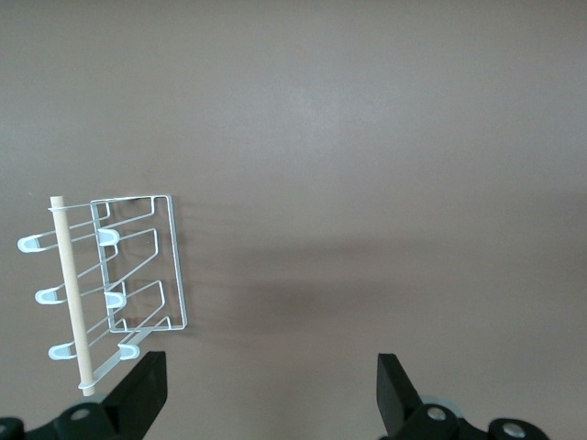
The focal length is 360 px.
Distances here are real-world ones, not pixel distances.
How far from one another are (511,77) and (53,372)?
0.90m

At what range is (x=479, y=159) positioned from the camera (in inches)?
20.83

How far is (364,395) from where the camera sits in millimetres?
604

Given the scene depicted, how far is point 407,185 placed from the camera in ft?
1.78

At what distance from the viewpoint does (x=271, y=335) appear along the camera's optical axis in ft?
1.96

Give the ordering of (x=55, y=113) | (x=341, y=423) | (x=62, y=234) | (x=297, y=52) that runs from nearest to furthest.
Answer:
(x=62, y=234), (x=297, y=52), (x=55, y=113), (x=341, y=423)

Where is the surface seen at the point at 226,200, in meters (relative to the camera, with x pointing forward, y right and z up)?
(0.564, -0.111, 0.038)

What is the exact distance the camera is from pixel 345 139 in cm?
53.7

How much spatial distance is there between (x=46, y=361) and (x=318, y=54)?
702 mm

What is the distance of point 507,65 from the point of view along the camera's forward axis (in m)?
0.51

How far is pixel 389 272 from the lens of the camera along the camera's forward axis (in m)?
0.57

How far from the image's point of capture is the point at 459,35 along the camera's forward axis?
503mm

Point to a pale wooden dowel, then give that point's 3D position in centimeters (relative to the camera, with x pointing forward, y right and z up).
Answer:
[72, 293], at (42.2, -26.7, -8.4)

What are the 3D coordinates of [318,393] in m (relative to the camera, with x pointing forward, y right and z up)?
(0.610, 0.038, -0.293)

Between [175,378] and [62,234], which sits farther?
[175,378]

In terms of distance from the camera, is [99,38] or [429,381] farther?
[429,381]

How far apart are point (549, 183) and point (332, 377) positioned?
459 mm

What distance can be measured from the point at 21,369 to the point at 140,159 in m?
0.45
